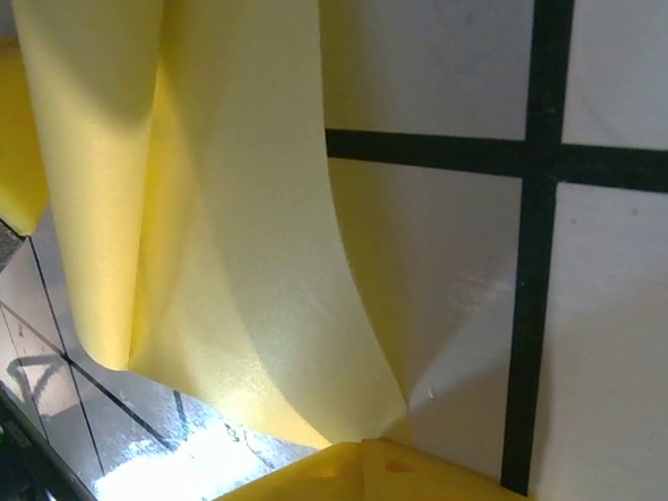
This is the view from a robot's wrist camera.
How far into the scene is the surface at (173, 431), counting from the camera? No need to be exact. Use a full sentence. Seen from the camera, the surface at (173, 431) lies at a depth of 16 cm.
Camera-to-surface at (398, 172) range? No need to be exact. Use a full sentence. The distance from the camera to the surface at (398, 172) comes out to 7 cm.
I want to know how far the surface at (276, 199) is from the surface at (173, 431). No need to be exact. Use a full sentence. Measured in 3D, the distance from the surface at (276, 199) to the surface at (173, 431) is 10 cm.
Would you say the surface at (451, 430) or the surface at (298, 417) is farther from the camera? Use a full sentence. From the camera's viewpoint, the farther of the surface at (451, 430) and the surface at (298, 417) is the surface at (298, 417).
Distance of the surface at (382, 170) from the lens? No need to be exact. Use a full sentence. Seen from the camera, the surface at (382, 170) lies at a depth of 7 cm.
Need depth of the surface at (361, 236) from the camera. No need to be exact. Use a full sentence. By my estimate, the surface at (361, 236) is 8 cm from the camera.
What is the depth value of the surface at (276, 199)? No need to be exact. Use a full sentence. The depth of the surface at (276, 199) is 9 cm.
